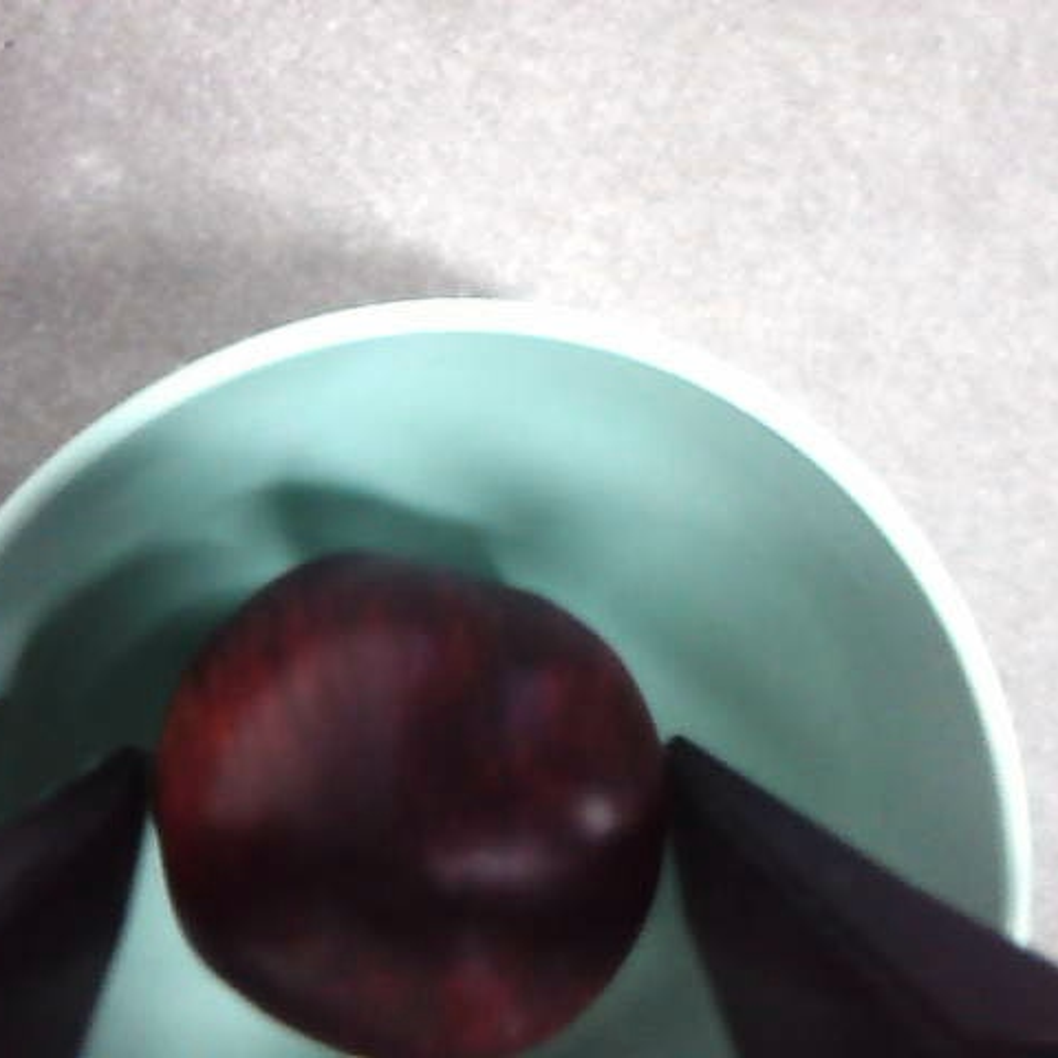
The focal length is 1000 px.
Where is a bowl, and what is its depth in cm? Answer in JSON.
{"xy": [571, 457], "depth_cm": 12.7}
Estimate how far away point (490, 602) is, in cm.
11.0
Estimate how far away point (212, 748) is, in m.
0.103
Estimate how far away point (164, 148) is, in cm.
15.6
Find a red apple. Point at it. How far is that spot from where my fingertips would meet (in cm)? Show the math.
Where the fingertips would meet: pixel (416, 770), depth ≈ 12.3 cm
Red apple: pixel (408, 794), depth ≈ 9.7 cm
Ahead = object depth - fingertip depth = 9.7 - 12.3 = -2.6 cm
Right of the fingertips ≈ -0.1 cm
Down from the fingertips ≈ -0.4 cm
Total distance = √(ahead² + right² + down²) = √((-2.6)² + (-0.1)² + (-0.4)²) = 2.6 cm
